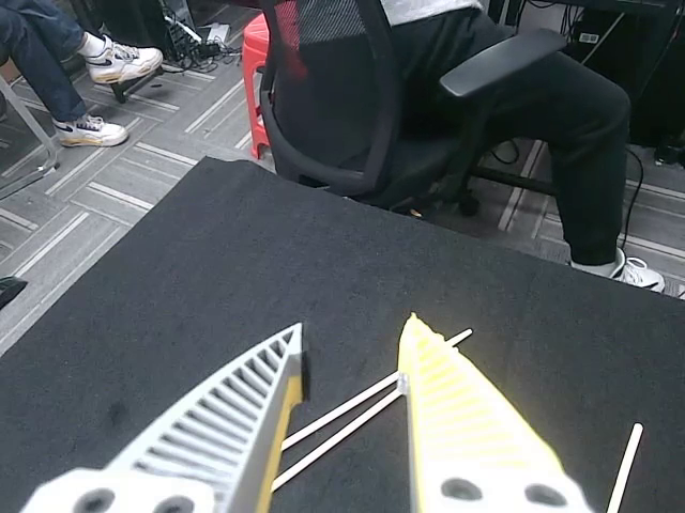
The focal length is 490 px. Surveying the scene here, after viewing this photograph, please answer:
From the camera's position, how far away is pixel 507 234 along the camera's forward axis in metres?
1.295

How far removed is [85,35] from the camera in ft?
4.641

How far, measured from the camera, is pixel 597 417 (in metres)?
0.365

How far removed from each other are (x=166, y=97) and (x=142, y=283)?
1491 millimetres

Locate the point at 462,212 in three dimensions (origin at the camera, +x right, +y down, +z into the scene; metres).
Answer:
(0.370, -0.107, 1.354)

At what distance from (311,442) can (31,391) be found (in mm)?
244

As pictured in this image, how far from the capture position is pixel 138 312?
0.452m

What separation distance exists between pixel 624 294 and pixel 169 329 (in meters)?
0.403

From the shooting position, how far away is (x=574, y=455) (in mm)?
350

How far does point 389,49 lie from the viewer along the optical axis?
0.648 metres

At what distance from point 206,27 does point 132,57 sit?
20.27 inches

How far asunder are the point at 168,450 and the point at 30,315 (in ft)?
4.480

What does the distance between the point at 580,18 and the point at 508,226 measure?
1.894ft

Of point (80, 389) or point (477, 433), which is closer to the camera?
point (477, 433)

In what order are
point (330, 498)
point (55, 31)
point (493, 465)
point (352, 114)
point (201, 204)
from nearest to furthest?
1. point (493, 465)
2. point (330, 498)
3. point (201, 204)
4. point (352, 114)
5. point (55, 31)

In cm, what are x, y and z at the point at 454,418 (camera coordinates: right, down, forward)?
(2.4, 3.2, 9.4)

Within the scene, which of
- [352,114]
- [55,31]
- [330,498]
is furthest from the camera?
[55,31]

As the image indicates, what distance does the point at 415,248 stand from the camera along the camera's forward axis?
47.4 cm

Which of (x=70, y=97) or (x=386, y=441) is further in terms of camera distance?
(x=70, y=97)

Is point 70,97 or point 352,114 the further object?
point 70,97

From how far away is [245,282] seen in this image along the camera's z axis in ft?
1.524

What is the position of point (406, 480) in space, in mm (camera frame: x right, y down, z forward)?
(54, 164, 348)

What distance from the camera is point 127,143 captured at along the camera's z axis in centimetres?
162.9
